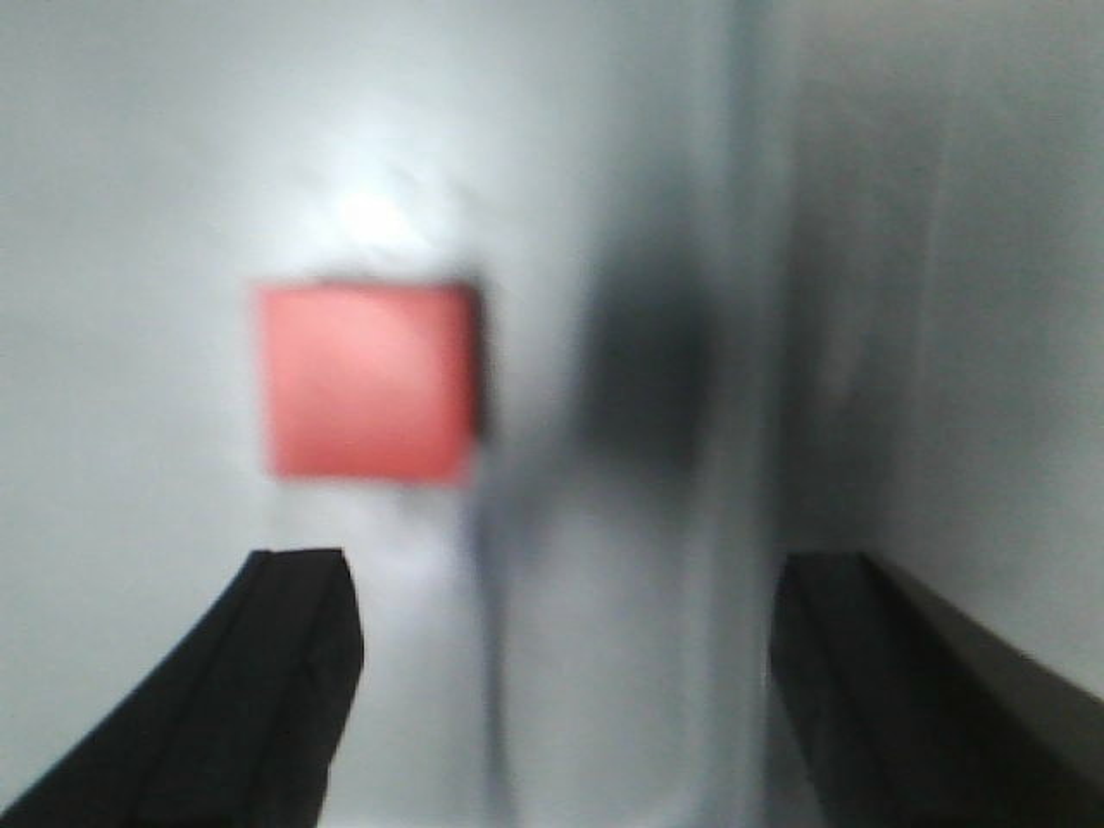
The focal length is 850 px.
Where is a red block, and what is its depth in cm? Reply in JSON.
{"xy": [370, 363], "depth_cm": 15.3}
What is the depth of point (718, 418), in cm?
19.1
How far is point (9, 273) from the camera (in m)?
0.192
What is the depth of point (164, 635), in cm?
20.7
